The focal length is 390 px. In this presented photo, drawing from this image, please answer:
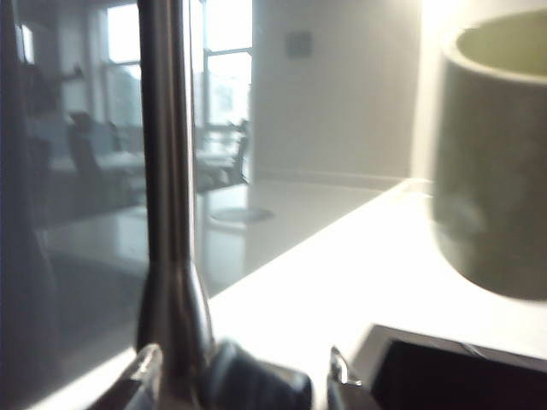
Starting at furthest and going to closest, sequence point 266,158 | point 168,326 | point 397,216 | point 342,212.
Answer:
point 397,216 > point 342,212 > point 266,158 > point 168,326

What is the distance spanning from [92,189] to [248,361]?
172 millimetres

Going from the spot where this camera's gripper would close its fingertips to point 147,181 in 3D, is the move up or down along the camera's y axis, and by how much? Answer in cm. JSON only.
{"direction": "up", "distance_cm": 4.9}

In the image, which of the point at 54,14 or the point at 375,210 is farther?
the point at 375,210

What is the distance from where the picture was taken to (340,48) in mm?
617

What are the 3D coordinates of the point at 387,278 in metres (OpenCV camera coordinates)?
(0.158, 0.108, 0.575)

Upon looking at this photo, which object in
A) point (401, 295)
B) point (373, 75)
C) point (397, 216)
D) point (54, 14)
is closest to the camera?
point (54, 14)

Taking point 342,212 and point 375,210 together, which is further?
point 375,210

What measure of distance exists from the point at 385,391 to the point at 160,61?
0.341 meters

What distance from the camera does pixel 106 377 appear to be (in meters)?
0.250

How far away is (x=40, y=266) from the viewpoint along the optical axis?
0.724 ft

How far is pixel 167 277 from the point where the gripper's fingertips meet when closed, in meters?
0.099

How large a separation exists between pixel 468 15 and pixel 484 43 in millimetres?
1197

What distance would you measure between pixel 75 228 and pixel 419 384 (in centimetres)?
33.9

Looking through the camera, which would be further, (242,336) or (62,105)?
(242,336)

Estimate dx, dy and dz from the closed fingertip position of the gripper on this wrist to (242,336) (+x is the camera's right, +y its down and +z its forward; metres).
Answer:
(-0.030, 0.094, 0.297)

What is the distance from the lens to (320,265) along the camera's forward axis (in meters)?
0.563

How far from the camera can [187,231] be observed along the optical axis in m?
0.184

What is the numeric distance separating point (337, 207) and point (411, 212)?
474 millimetres

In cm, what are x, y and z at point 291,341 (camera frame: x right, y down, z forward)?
(1.1, 13.9, 39.9)

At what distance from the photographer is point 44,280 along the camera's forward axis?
0.734ft

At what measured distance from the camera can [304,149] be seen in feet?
1.761

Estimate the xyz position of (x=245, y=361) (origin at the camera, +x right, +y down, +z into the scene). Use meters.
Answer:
(-0.011, 0.050, 0.125)

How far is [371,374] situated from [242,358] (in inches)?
9.84

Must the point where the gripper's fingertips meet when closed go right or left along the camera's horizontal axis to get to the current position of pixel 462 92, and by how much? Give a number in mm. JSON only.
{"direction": "right", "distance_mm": 72}

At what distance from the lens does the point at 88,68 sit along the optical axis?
0.770 feet

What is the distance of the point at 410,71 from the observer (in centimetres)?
109.5
